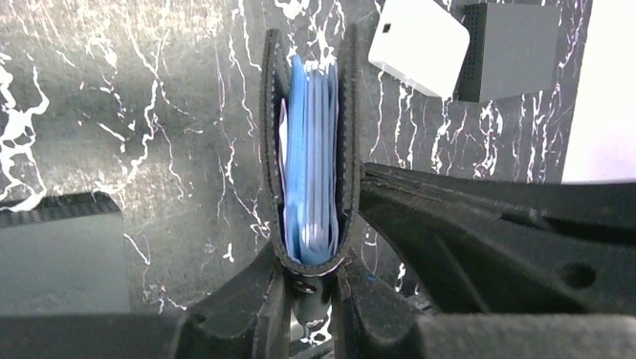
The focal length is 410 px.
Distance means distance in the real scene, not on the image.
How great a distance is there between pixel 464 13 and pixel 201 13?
0.945 feet

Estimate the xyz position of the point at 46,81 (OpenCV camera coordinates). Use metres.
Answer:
(-0.152, -0.055, 0.231)

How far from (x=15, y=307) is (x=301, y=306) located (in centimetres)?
19.8

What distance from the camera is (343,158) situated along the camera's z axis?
105mm

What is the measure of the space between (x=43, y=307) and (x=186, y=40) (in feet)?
0.60

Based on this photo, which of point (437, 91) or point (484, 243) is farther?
point (437, 91)

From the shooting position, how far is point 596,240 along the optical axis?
0.376 feet

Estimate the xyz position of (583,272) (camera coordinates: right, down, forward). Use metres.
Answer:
(0.071, 0.025, 0.108)

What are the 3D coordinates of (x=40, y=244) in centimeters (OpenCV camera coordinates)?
(-15.3, 3.6, 22.4)

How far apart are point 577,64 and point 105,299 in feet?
2.26

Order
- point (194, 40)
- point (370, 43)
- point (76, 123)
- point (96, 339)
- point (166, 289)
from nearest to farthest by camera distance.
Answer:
point (96, 339) < point (76, 123) < point (194, 40) < point (166, 289) < point (370, 43)

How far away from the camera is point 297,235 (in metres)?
0.10

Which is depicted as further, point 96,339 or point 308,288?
point 308,288

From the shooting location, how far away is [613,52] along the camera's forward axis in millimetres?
619

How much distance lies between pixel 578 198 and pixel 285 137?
8.8 cm

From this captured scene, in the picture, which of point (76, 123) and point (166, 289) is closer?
point (76, 123)

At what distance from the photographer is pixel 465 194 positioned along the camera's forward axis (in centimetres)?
13.3

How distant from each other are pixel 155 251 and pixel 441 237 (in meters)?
0.23

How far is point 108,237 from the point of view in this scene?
0.25m

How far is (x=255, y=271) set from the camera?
105 mm

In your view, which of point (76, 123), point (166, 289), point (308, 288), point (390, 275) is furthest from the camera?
point (390, 275)

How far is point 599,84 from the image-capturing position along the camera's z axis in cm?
64.0

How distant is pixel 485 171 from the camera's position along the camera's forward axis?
0.54 meters
